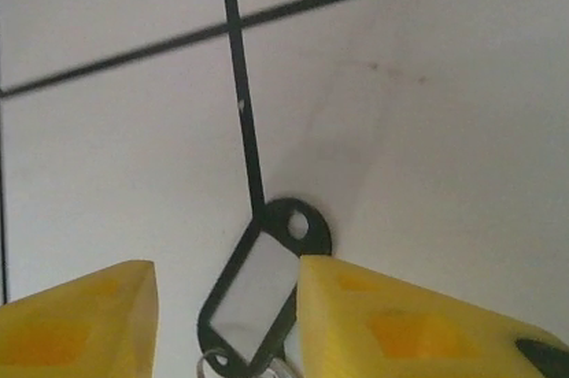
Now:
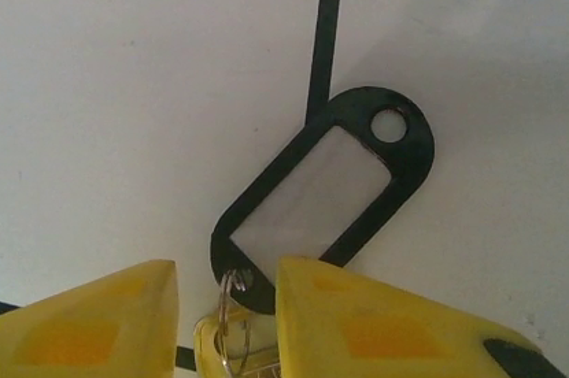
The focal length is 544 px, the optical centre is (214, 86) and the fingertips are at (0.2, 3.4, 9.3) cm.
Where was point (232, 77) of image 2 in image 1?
[195, 201]
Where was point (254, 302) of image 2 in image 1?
[231, 374]
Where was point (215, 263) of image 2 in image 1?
[202, 343]
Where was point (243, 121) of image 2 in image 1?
[206, 234]
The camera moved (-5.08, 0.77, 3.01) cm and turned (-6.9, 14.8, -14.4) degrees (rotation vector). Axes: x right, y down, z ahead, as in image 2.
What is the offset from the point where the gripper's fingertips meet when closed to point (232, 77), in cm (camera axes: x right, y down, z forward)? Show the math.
Match in image 1: (195, 201)
Lens distortion: small
With the camera's turn undone = (195, 201) rotated by (6.9, -14.8, 14.4) degrees = (31, 112)
Shift in x = 31 - 232 = -201 px
Pixels from centre = 31 - 214 = -183 px
Depth = (focal length * move right - pixels from centre * move ahead) / shift = (544 * (-5.08) - (-183) * 3.01) / (-201) = (-2763.52 - (-550.83)) / (-201) = -2212.69 / (-201) = 11.0 cm
Right of the camera = (x - centre x) * depth / focal length = (232 - 214) * 11.0 / 544 = 0.4 cm
Down from the camera = (y - centre y) * depth / focal length = (77 - 86) * 11.0 / 544 = -0.2 cm
From the fingertips = (right, down, depth) - fingertips = (0.4, -0.2, 11.0) - (0.2, 3.4, 9.3) = (0.2, -3.6, 1.7) cm
Is that point where the fingertips would close? no
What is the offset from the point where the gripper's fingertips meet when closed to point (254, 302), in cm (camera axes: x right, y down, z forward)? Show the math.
Match in image 1: (231, 374)
Lens distortion: small
With the camera's turn undone = (231, 374) rotated by (6.9, -14.8, 14.4) degrees = (28, 283)
Shift in x = 28 - 254 = -226 px
Pixels from centre = 28 - 214 = -186 px
Depth = (focal length * move right - pixels from centre * move ahead) / shift = (544 * (-5.08) - (-186) * 3.01) / (-226) = (-2763.52 - (-559.86)) / (-226) = -2203.66 / (-226) = 9.8 cm
Right of the camera = (x - centre x) * depth / focal length = (254 - 214) * 9.8 / 544 = 0.7 cm
Down from the camera = (y - centre y) * depth / focal length = (302 - 86) * 9.8 / 544 = 3.9 cm
From the fingertips = (right, down, depth) - fingertips = (0.7, 3.9, 9.8) - (0.2, 3.4, 9.3) = (0.5, 0.5, 0.5) cm
Is that point where the fingertips would close? yes
